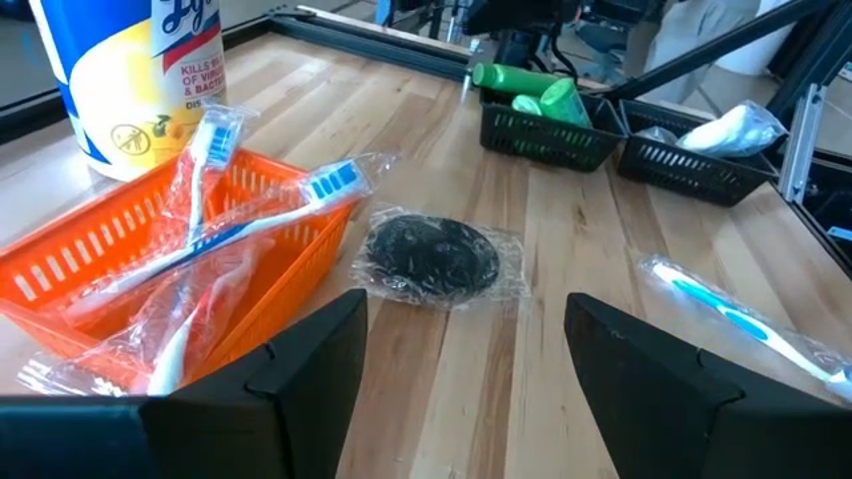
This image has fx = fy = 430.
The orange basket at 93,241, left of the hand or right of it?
left
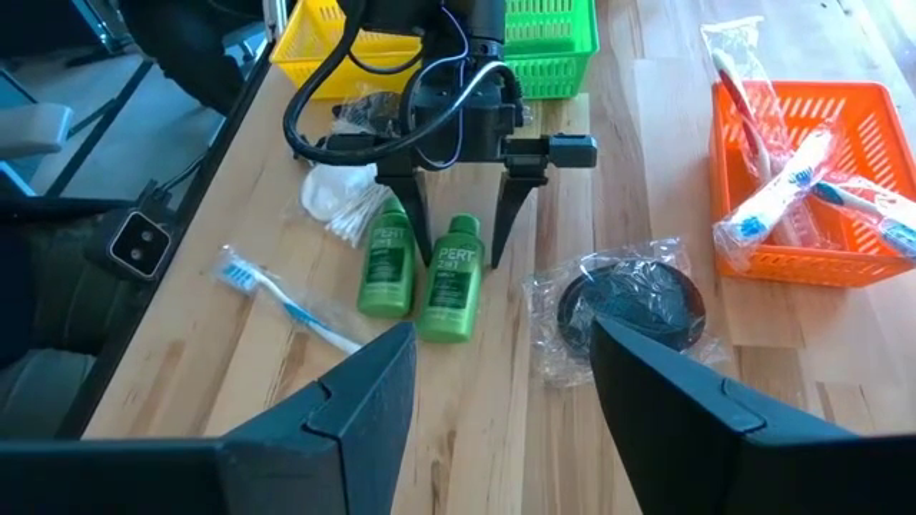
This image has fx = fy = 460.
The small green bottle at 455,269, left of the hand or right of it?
left
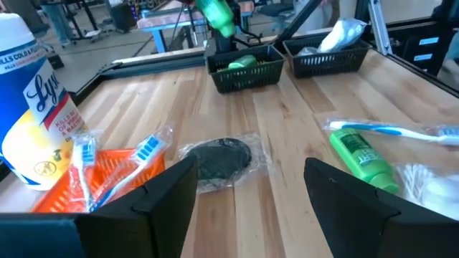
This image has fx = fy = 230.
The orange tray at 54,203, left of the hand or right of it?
left
